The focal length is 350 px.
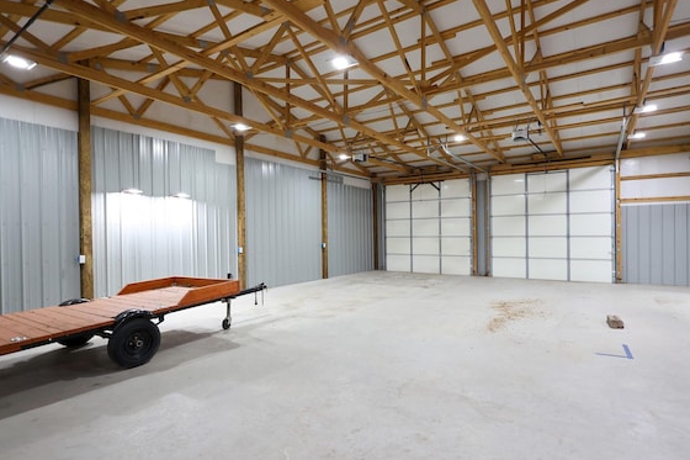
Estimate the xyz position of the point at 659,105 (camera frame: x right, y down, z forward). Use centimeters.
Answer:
(894, -352, 982)

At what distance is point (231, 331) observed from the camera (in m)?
6.65

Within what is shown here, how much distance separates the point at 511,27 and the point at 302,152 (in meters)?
9.20

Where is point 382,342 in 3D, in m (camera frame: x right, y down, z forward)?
(0.64, 1.88, 5.86)

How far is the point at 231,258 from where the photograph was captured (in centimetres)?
1108

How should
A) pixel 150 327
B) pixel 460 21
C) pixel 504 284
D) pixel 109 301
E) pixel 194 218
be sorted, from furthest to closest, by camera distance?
pixel 504 284
pixel 194 218
pixel 460 21
pixel 109 301
pixel 150 327

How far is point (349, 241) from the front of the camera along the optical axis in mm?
16354

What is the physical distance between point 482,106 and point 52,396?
11478 millimetres

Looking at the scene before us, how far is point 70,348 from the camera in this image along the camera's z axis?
576 cm

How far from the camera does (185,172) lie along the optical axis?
32.9ft

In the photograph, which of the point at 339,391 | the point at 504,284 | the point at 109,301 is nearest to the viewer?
the point at 339,391

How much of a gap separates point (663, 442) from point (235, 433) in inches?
147

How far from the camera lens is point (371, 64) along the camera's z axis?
6.28 metres

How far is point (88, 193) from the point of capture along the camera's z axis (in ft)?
26.3

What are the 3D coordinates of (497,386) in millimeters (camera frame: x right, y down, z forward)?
(1792, 1841, 4066)

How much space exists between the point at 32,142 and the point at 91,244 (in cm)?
231

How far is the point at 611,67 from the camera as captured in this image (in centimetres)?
808

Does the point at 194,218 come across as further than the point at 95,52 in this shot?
Yes

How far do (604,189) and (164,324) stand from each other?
1491 centimetres

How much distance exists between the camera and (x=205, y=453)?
9.60ft

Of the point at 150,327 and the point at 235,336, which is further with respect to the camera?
the point at 235,336

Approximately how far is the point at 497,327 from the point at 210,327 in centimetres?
555

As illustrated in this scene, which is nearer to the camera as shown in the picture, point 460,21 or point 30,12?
point 30,12
